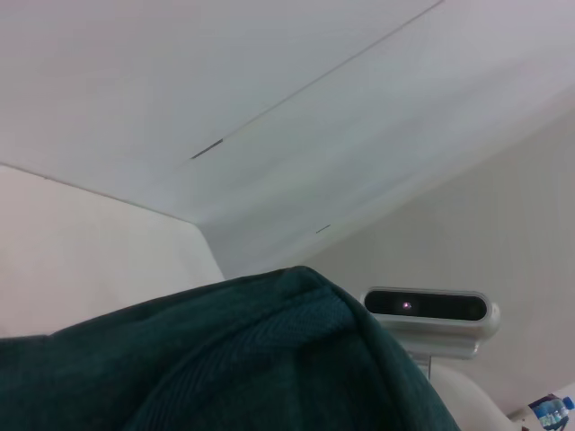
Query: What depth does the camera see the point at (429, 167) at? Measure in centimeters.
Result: The camera is 132.3 cm from the point at (429, 167).
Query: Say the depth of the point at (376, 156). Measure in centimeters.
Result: Roughly 101.3 cm.
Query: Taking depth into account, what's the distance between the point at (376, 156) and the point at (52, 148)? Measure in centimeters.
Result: They're about 64.7 cm apart.
